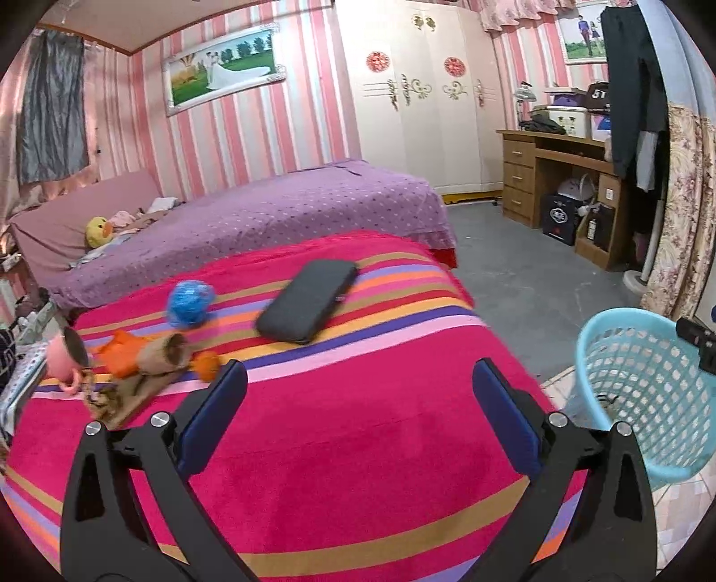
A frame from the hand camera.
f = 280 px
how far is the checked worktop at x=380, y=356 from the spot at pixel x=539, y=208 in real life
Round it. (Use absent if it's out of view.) absent
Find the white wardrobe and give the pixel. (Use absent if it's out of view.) x=421, y=99
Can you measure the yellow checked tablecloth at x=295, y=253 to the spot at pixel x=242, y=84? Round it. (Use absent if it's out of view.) absent
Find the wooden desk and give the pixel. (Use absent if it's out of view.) x=537, y=170
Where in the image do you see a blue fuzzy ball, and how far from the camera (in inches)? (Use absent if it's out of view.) x=190, y=302, 12in
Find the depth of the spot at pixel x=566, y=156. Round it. 48in
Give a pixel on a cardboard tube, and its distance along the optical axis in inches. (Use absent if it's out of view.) x=164, y=354, 9in
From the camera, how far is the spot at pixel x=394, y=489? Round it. 6in
